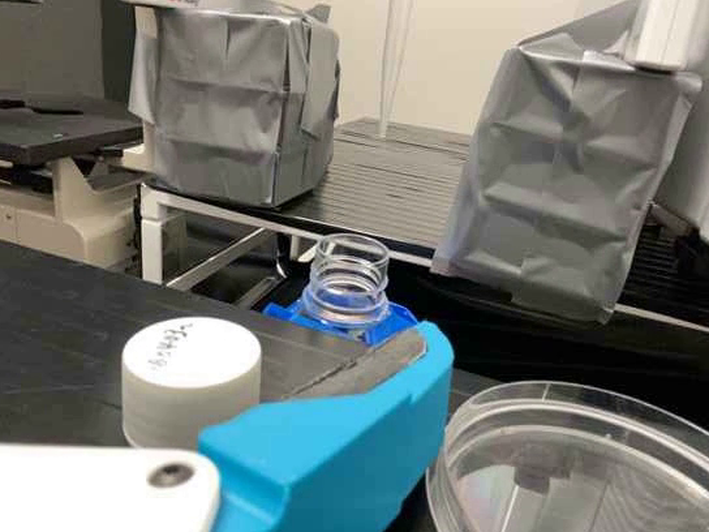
- How far does point <561, 497> sit from point <670, 351>? In cm, please. Just the number.
= 45.8
- Let me know the depth of point <561, 497>. In cm, please. Just the number.
= 16.4
- Camera-to-point <692, 288> range? In cm, please. Just the number.
= 33.2
- From the camera's point of view, is point <197, 236> or point <271, 227> farther away?
= point <197, 236>
- Pick the nearer of point <670, 351> and point <271, 344>.
= point <271, 344>
